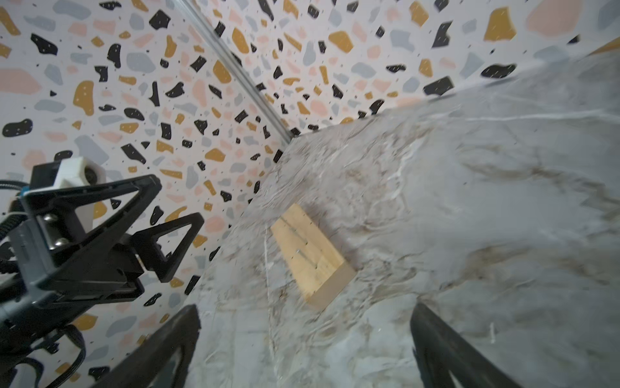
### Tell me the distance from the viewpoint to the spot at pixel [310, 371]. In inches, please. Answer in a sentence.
The camera is separated from the spot at pixel [310, 371] by 11.3 inches.

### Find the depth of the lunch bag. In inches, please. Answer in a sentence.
I can't see the lunch bag here.

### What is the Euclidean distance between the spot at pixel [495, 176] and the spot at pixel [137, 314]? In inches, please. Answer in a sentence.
The estimated distance from the spot at pixel [137, 314] to the spot at pixel [495, 176] is 32.9 inches.

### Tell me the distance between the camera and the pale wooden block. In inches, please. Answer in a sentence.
In camera coordinates, the pale wooden block has a depth of 13.9 inches.

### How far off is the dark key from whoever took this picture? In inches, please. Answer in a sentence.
I don't see the dark key anywhere in the frame.

